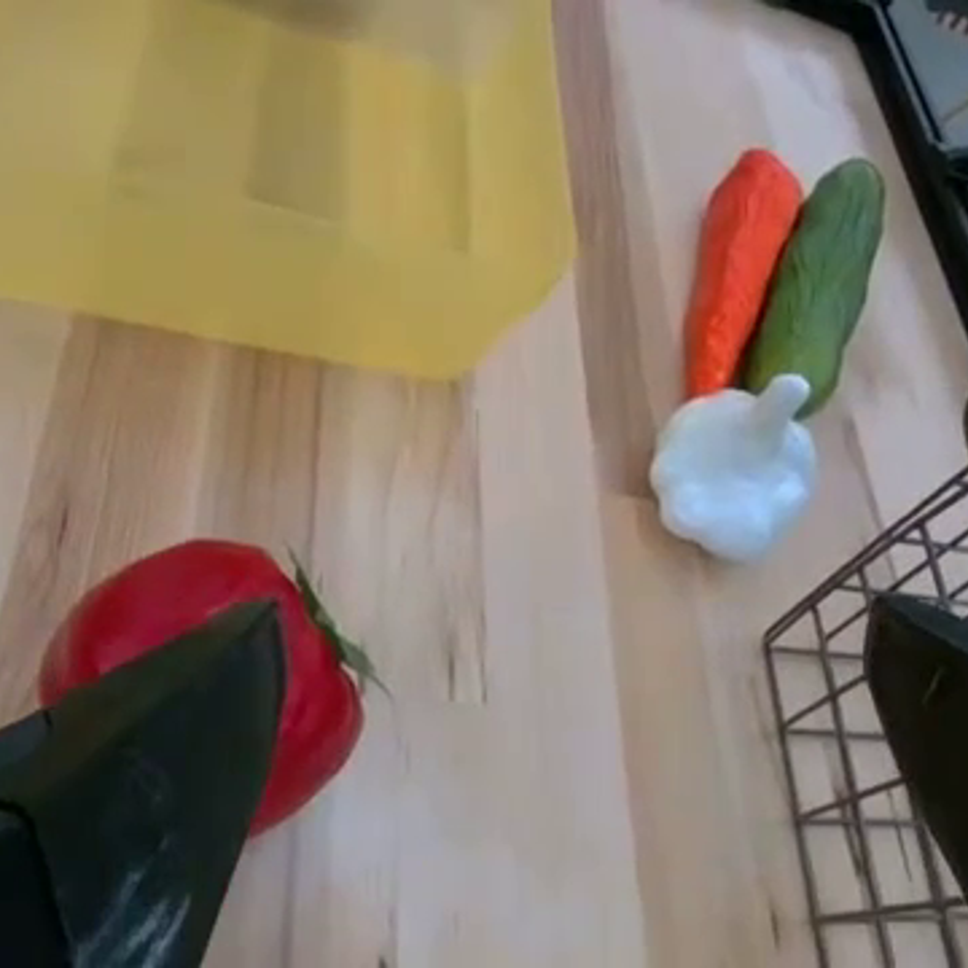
Input: If the screen darkens row by row starting at the top, which of the red tomato located at (178, 587) or the carrot goes dark first?
Output: The carrot.
Input: If the red tomato located at (178, 587) were moved to exactly where the carrot is, would it look smaller in the photo?
Output: Yes.
Input: After rotating this photo by 180 degrees, is the carrot to the right or left of the red tomato located at (178, 587)?
Output: Left.
Input: Poking the carrot so it drifts toward the red tomato located at (178, 587): right or left side, as the camera sees it?
Output: Right.
Input: Suppose a leash fixed at the camera lets a toy go as far as the red tomato located at (178, 587) at most. Could the toy get to the carrot?
Output: No.
Input: Scanning the photo from top to bottom, do you reach the carrot before the red tomato located at (178, 587)?
Output: Yes.
